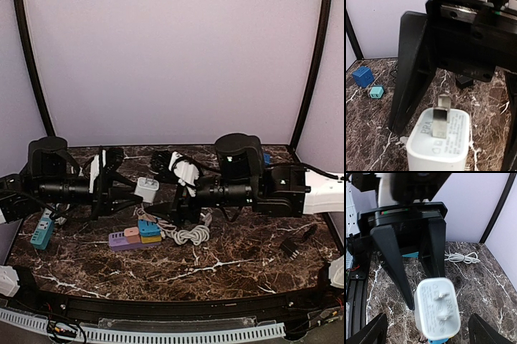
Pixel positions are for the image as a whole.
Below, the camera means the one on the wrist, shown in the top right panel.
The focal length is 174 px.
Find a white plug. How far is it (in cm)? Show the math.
Position in the image: (438, 157)
Edges: (405, 146), (466, 157)
Apparent size = sqrt((466 - 405)**2 + (157 - 146)**2) = 62 px
Actual size ~ 2.6 cm
Distance from the camera = focal length * actual size / apparent size = 174 * 2.6 / 62 = 7.3 cm
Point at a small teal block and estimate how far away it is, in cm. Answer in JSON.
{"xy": [376, 92], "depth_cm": 58.4}
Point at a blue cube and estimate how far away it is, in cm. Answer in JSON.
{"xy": [362, 76], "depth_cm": 62.5}
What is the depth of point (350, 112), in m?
0.56
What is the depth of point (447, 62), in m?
0.15
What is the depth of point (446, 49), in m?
0.14
